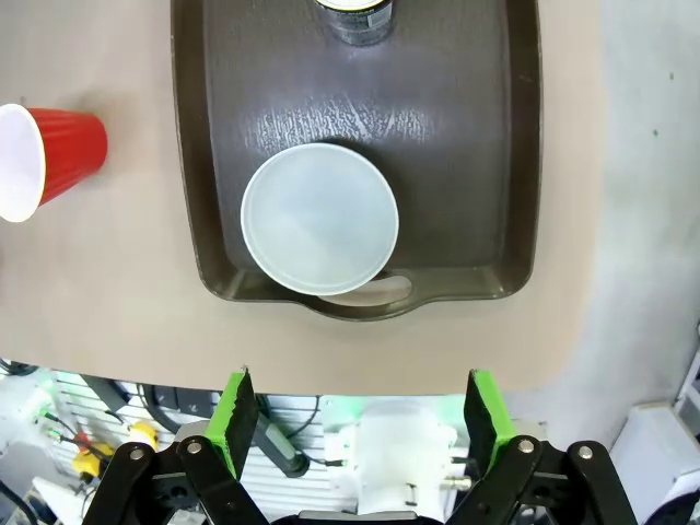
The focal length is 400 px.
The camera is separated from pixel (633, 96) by 1.043 m.
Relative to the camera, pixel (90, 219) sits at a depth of 0.346 m.
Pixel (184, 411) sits 0.609 m from the camera.
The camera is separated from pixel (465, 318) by 0.362 m.
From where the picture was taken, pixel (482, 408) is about 0.112 m away.
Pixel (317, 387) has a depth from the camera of 0.406 m.
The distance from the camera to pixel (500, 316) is 0.360 m.
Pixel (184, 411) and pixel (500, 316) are 0.536 m apart.
